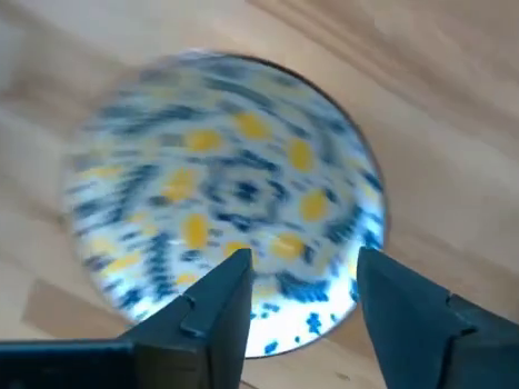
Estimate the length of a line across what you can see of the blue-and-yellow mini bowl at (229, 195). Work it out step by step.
Actual size: about 17.8 cm
Opposite edges: (68, 149), (382, 248)
Apparent size = sqrt((382 - 68)^2 + (248 - 149)^2) = 329 px
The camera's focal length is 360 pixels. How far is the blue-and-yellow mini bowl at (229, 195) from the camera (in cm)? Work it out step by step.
Depth = focal length * actual size / apparent size = 360 * 17.8 / 329 = 19.5 cm
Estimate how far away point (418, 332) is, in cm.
6.9
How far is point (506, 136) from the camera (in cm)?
16.3
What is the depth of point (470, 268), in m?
0.182
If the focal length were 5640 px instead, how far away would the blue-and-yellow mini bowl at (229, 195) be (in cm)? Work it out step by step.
Depth = focal length * actual size / apparent size = 5640 * 17.8 / 329 = 305.1 cm
